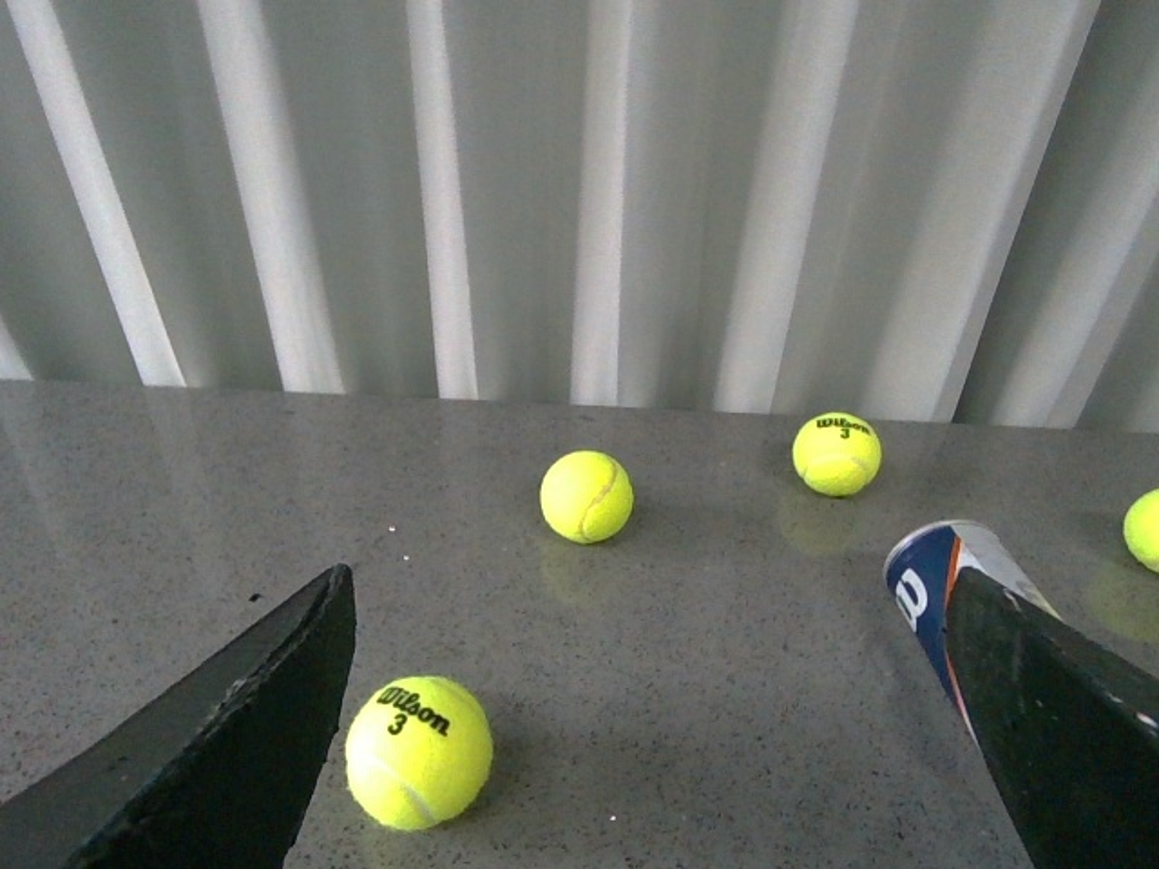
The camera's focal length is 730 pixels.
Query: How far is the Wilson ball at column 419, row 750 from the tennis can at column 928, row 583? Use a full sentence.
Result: Going straight from the Wilson ball to the tennis can covers 27.6 cm.
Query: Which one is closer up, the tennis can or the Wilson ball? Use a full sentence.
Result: Of the tennis can and the Wilson ball, nearest the camera position is the Wilson ball.
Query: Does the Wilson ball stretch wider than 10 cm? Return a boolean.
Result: false
